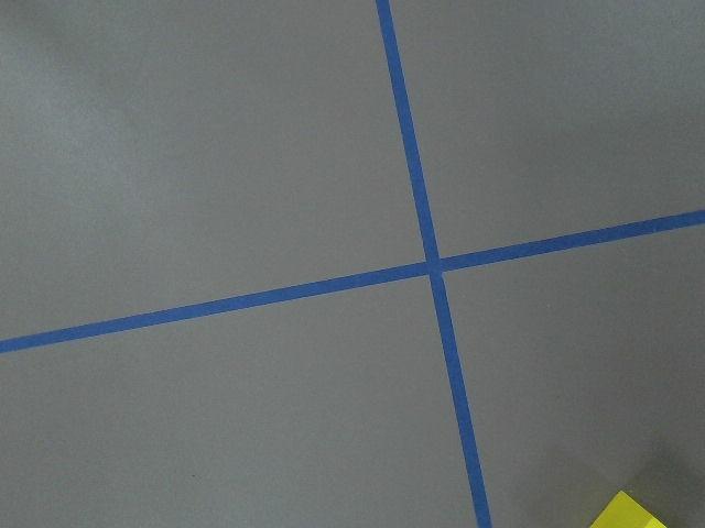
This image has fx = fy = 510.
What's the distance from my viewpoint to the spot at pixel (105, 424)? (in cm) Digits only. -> 40
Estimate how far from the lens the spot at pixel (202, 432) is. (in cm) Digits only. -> 39
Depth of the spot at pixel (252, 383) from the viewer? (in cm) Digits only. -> 39
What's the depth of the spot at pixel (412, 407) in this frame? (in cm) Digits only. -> 38
